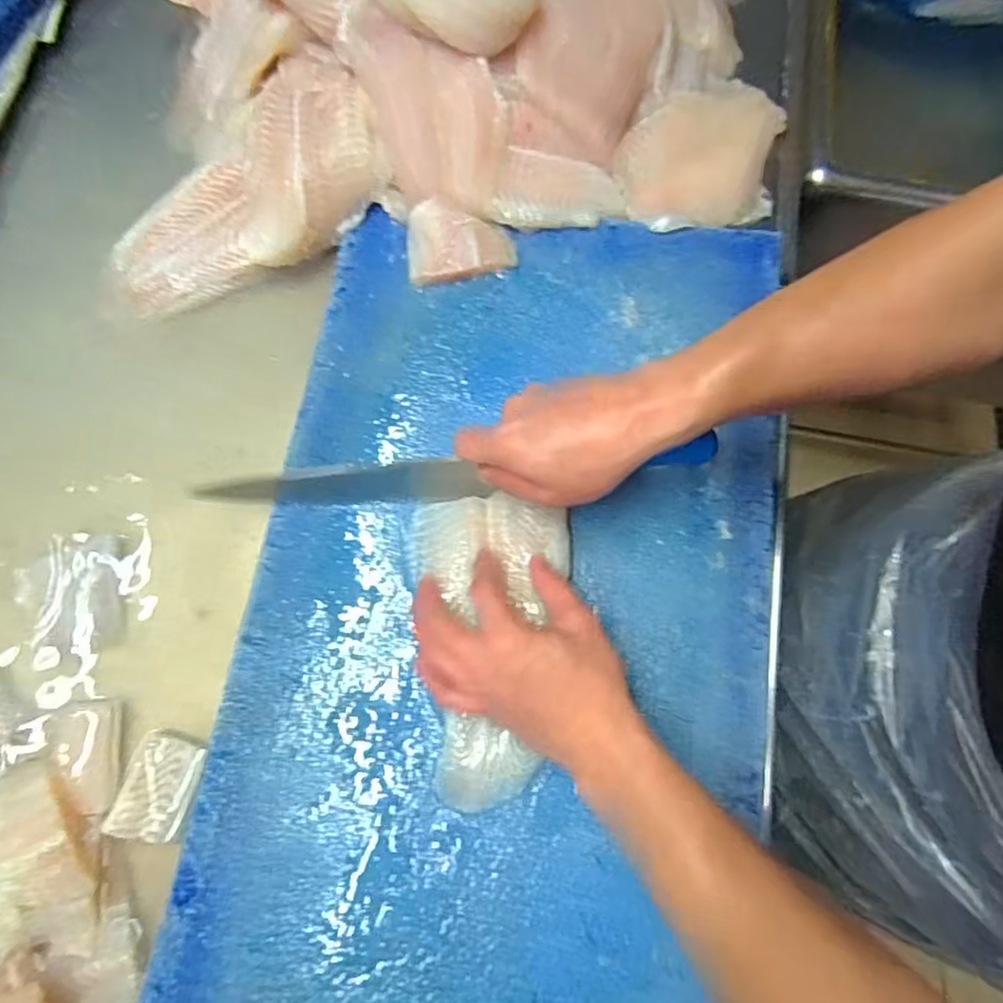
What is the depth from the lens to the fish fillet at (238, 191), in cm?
53.3
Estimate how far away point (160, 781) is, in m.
0.414
